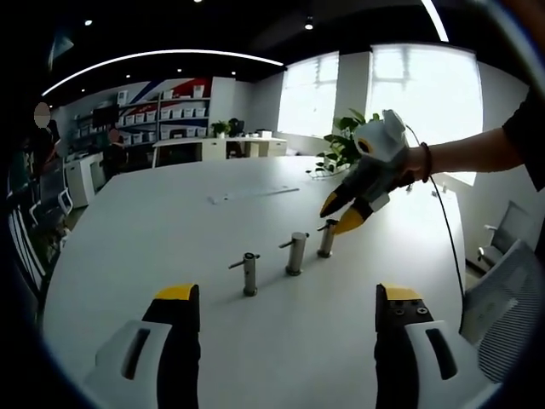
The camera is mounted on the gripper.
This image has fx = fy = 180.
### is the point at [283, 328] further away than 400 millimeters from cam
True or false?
False.

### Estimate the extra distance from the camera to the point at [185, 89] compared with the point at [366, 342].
3663 millimeters.

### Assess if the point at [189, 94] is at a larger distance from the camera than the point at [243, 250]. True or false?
True.

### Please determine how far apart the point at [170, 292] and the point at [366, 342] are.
202 millimeters.

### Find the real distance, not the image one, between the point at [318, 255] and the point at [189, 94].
5695 millimeters.

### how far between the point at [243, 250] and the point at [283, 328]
152 millimeters.

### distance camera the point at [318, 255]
297 millimeters.

